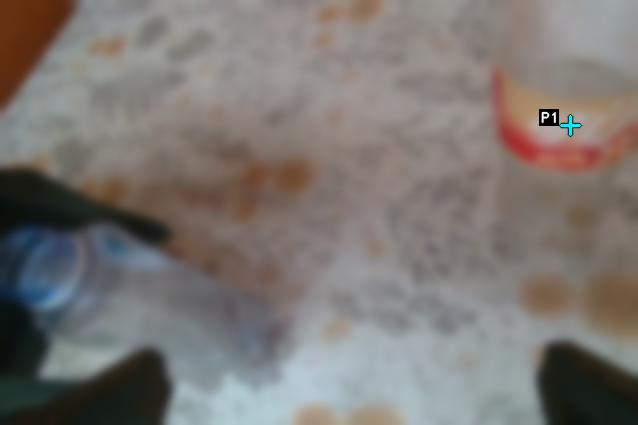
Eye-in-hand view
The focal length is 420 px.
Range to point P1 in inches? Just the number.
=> 5.8
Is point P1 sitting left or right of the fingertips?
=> right
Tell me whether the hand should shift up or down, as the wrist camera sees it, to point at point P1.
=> up
